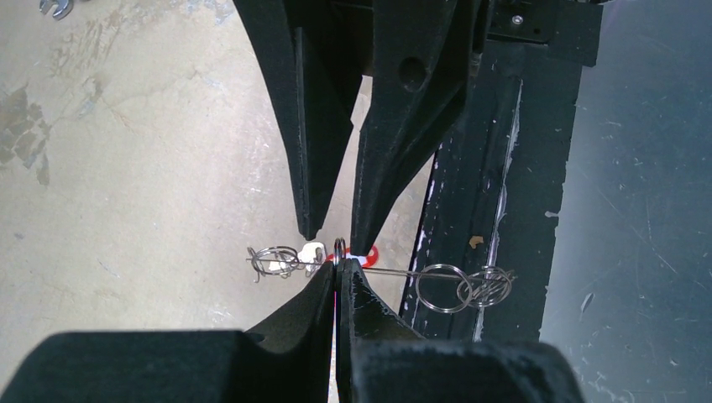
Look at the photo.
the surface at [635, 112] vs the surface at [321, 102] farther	The surface at [635, 112]
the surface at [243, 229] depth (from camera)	13 inches
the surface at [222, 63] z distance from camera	14 inches
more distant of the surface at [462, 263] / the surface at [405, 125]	The surface at [462, 263]
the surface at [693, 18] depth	13 inches
